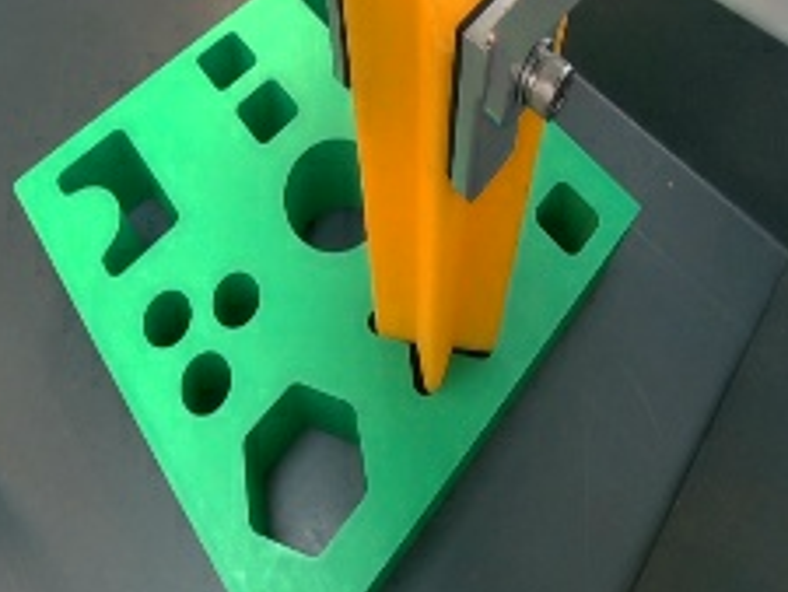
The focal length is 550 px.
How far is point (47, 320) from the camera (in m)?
0.306
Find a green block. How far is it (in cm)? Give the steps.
Pixel: (180, 225)
Opposite edges: (75, 138), (477, 443)
Size in pixels = √((477 − 75)² + (443 − 138)²) = 505 px
True size ≈ 24.3 cm
Depth = focal length × true size / size in pixels = 550 × 24.3 / 505 = 26.5 cm
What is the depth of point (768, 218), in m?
0.334
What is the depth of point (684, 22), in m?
0.315
